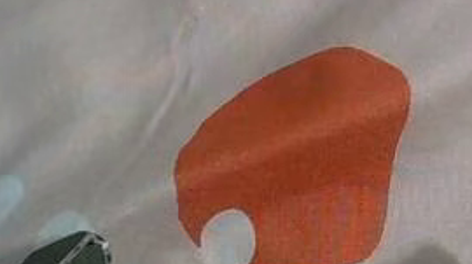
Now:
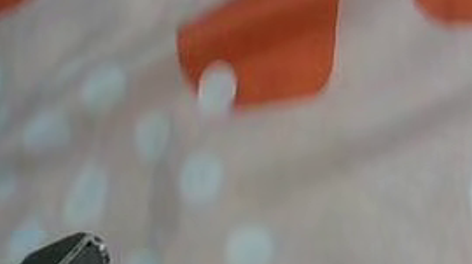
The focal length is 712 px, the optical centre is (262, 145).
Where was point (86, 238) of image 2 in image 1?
on the gripper
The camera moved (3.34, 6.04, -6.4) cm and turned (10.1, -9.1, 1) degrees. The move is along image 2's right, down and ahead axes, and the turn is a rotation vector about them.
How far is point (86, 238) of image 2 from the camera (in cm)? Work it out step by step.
Same point in image 1: it moves with the camera, so can't triangulate
Depth ~ 10.8 cm
